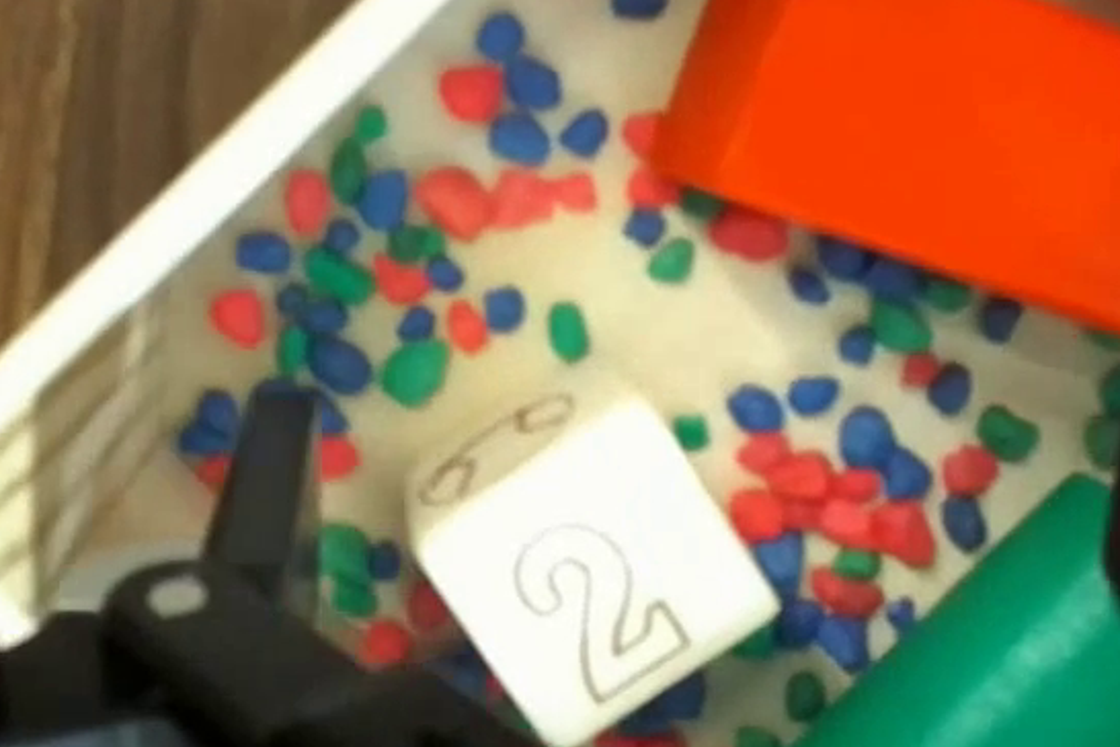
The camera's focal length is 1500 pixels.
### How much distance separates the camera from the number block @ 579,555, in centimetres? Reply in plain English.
Looking through the camera, the number block @ 579,555 is about 16.8 centimetres away.

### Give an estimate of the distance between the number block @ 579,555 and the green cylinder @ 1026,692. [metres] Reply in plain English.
Going straight from the number block @ 579,555 to the green cylinder @ 1026,692 covers 0.056 metres.

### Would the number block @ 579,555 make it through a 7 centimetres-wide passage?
Yep

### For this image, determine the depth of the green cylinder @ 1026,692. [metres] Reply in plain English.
The green cylinder @ 1026,692 is at a depth of 0.175 metres.

